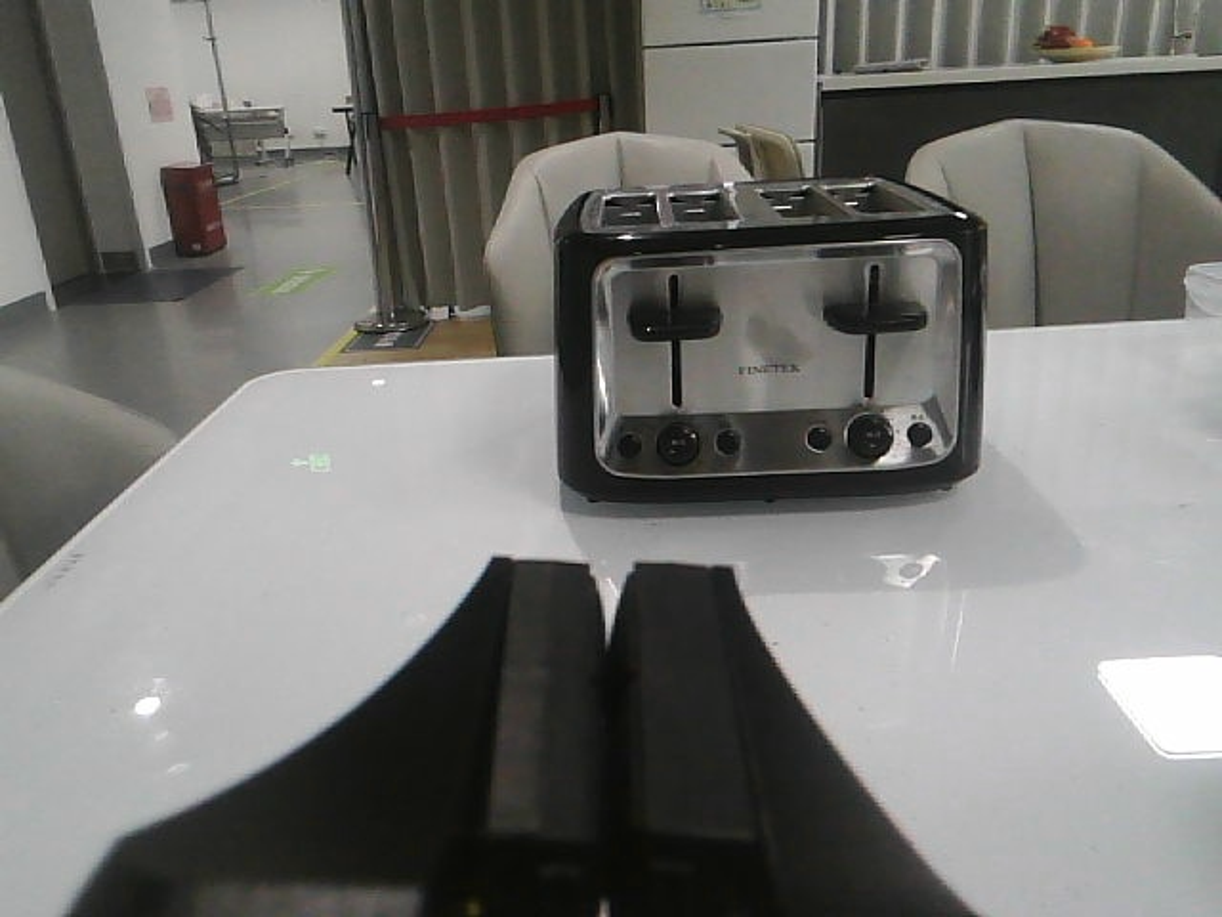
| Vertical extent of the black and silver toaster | 6.8 in |
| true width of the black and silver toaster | 9.8 in |
